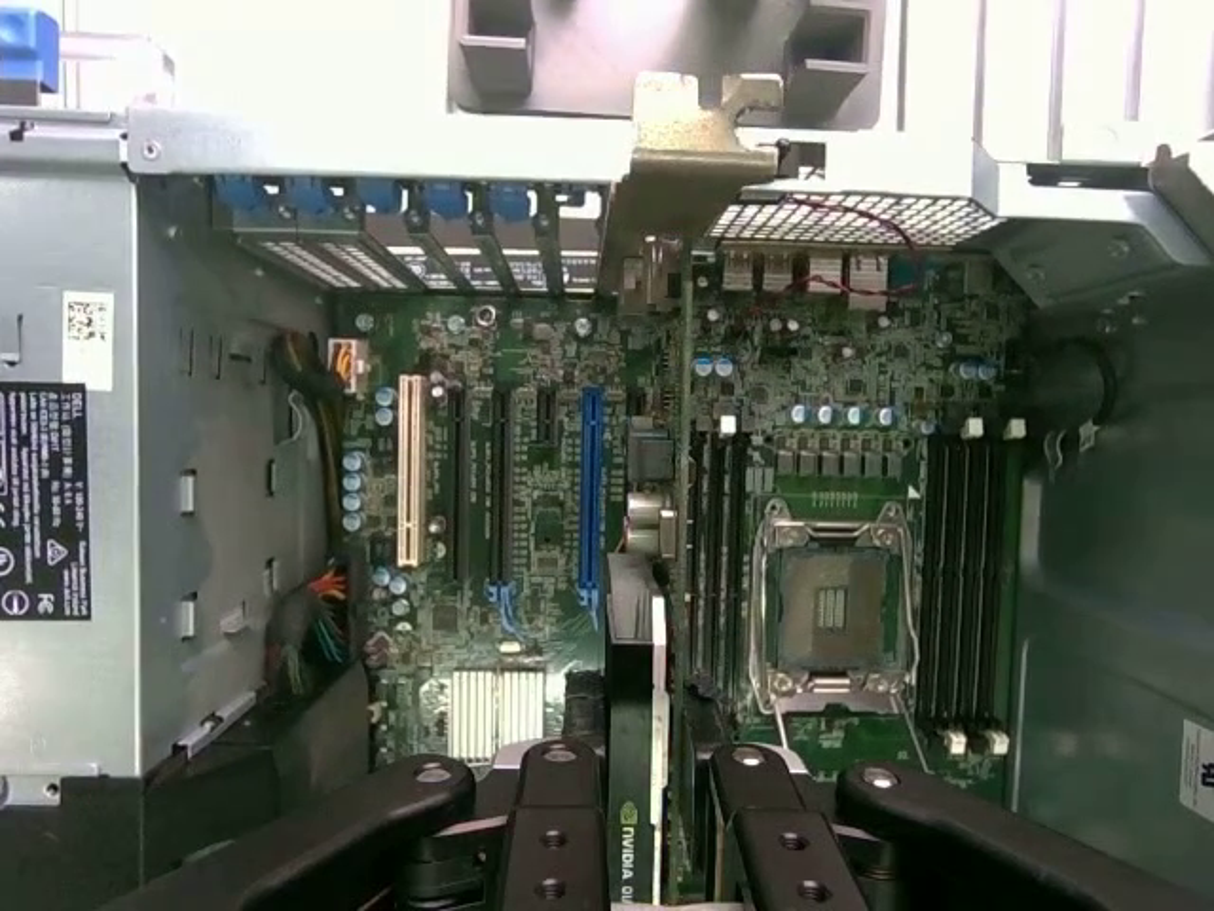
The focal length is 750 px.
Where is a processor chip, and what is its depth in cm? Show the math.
Position in the image: (831, 589)
Endpoints: (832, 549), (832, 669)
Size in pixels = 669 - 549 = 120 px
Real size ≈ 5.7 cm
Depth = focal length × real size / size in pixels = 750 × 5.7 / 120 = 35.6 cm
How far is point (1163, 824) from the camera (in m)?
0.266
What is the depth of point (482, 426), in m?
0.346
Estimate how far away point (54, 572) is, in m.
0.200
